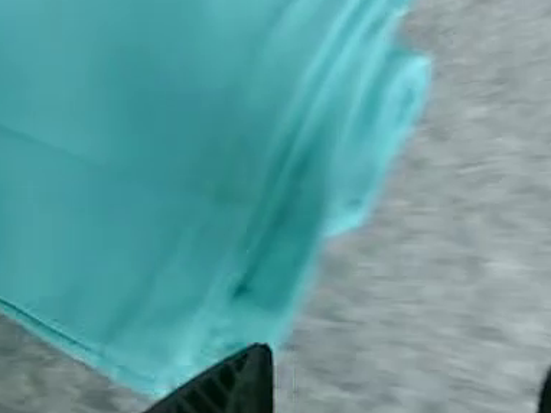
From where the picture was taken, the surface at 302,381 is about 195 mm away.
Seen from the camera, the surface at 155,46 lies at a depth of 169 mm.
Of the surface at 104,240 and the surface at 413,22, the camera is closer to the surface at 104,240.
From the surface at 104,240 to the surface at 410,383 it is 98 mm.
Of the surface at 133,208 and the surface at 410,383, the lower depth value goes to the surface at 133,208.
